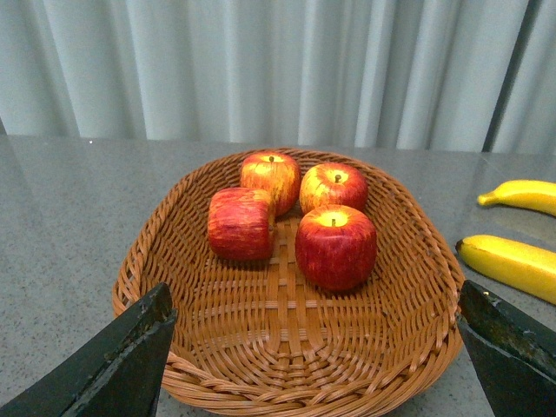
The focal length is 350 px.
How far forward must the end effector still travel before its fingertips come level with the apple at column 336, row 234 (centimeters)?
14.2 cm
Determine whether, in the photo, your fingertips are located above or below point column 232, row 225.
below
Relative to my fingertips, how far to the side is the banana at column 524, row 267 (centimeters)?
21.4 cm to the right
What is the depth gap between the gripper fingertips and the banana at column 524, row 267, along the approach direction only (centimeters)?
16.6 cm
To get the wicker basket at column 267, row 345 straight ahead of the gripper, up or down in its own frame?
down
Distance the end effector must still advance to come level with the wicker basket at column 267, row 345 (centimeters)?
9.3 cm
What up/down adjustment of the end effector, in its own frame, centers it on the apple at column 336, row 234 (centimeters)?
7.6 cm down
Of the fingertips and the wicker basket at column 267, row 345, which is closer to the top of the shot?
the fingertips
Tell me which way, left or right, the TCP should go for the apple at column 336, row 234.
right
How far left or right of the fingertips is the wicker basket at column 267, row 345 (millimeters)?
16 mm to the left
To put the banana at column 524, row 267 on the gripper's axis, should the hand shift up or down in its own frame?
down
